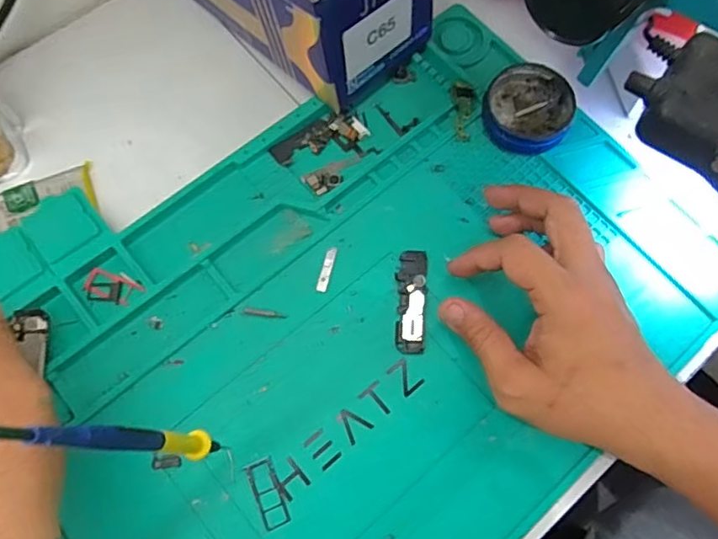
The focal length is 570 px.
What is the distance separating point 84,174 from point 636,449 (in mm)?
384

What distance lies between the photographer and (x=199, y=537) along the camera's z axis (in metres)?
0.32

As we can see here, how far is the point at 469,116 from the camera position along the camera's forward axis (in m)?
0.41

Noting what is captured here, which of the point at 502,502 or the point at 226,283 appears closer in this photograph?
the point at 502,502

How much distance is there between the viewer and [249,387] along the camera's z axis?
349 mm

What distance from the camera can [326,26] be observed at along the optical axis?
33.5 centimetres

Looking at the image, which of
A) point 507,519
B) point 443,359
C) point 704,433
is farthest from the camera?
point 443,359

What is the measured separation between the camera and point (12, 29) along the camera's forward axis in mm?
427

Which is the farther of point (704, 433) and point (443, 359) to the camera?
point (443, 359)

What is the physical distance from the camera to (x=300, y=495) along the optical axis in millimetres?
326

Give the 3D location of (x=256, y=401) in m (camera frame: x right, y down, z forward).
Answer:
(-0.061, 0.079, 0.346)

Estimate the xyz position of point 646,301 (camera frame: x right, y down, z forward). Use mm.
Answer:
(189, 21, 360)

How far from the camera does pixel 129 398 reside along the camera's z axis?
0.35 metres

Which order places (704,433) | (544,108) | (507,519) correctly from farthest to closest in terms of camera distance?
(544,108), (507,519), (704,433)

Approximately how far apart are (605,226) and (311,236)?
0.655ft

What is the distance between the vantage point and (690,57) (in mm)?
297

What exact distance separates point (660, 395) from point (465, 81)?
0.820ft

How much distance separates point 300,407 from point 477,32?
30.6 centimetres

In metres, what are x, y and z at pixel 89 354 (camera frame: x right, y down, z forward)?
(-0.162, 0.052, 0.359)

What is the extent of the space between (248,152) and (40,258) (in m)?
0.14

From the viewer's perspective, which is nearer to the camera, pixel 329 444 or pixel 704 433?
pixel 704 433

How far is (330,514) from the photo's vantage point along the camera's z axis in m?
0.32

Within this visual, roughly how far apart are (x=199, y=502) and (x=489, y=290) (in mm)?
214
